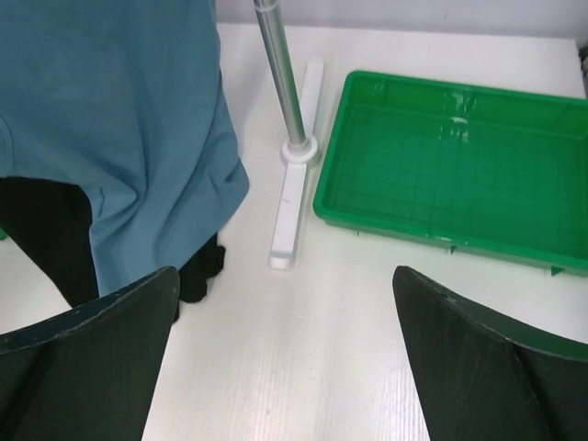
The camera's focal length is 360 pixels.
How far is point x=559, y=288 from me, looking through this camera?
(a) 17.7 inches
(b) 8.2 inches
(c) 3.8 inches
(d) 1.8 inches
(a) 17.7 inches

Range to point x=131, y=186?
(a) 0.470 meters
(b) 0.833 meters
(a) 0.470 meters

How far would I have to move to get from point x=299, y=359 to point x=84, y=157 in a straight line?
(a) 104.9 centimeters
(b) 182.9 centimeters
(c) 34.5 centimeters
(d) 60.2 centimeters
(c) 34.5 centimeters

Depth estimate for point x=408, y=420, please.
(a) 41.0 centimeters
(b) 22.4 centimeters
(a) 41.0 centimeters

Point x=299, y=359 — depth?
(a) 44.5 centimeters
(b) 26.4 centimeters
(a) 44.5 centimeters

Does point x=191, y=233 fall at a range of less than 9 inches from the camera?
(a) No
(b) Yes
(a) No

